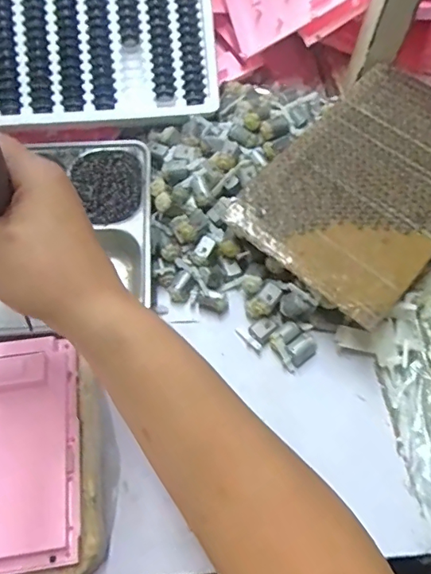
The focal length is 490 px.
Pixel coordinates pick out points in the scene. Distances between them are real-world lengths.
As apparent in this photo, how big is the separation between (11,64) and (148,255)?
0.257m

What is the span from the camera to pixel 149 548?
14.91 inches

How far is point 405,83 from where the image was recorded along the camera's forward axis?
1.666 feet

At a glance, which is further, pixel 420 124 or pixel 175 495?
pixel 420 124

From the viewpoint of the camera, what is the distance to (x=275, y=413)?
0.437 metres

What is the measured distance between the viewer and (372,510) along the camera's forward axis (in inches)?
15.71

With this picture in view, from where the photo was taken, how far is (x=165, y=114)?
530 millimetres

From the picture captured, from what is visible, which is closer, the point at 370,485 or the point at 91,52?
the point at 370,485

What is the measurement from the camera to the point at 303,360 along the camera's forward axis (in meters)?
0.443

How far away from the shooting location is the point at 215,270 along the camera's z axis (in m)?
0.480

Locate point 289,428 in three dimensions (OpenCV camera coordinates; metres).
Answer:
(0.063, 0.120, 0.434)

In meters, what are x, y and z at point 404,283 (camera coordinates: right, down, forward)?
(0.159, -0.004, 0.420)

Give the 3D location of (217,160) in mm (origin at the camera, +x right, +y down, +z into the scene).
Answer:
(2, -128, 487)

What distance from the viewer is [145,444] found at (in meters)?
0.260

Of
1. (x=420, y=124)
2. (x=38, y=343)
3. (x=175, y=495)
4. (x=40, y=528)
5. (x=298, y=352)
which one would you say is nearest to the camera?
(x=175, y=495)

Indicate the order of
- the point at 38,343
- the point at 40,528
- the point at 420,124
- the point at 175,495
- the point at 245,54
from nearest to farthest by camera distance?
the point at 175,495
the point at 40,528
the point at 38,343
the point at 420,124
the point at 245,54

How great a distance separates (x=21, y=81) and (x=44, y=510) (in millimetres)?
411

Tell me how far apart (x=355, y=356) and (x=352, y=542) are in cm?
22.2

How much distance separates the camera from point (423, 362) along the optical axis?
1.442 ft

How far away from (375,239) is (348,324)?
8.0 cm

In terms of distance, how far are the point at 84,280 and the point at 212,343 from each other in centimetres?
22.8

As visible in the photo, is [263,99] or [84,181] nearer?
[84,181]

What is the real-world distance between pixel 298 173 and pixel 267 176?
0.099 feet
